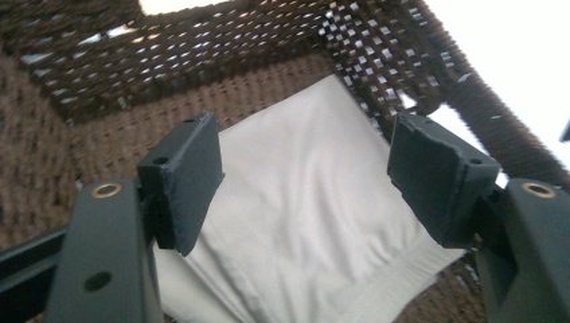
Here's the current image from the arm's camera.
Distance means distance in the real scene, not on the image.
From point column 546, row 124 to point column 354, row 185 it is 28.2cm.
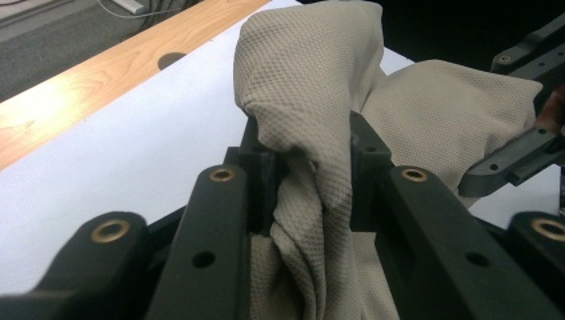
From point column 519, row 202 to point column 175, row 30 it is 52.6cm.
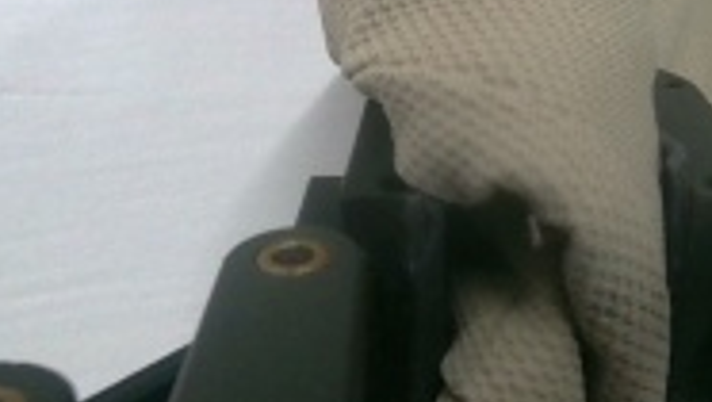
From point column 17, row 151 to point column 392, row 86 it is 8.0cm.
